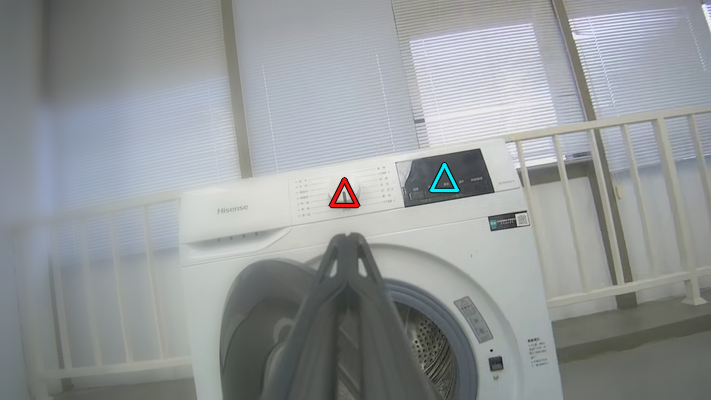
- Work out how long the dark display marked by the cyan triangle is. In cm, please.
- Measured end to end, the dark display marked by the cyan triangle is approximately 14.3 cm.
